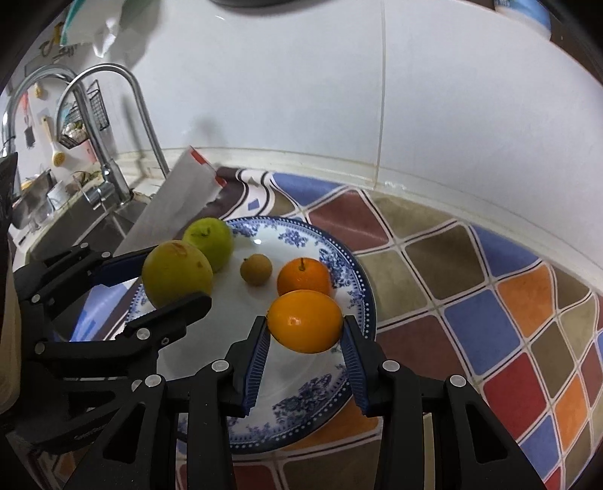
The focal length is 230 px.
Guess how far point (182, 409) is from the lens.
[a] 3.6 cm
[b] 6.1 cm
[b] 6.1 cm
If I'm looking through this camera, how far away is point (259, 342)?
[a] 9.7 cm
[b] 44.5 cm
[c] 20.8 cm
[a] 9.7 cm
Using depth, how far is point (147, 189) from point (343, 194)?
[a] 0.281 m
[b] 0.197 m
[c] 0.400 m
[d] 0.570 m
[c] 0.400 m
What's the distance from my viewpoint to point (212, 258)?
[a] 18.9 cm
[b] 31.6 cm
[a] 18.9 cm
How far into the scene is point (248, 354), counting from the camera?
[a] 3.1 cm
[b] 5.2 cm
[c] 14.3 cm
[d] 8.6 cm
[d] 8.6 cm
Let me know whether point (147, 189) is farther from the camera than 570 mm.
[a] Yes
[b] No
[b] No
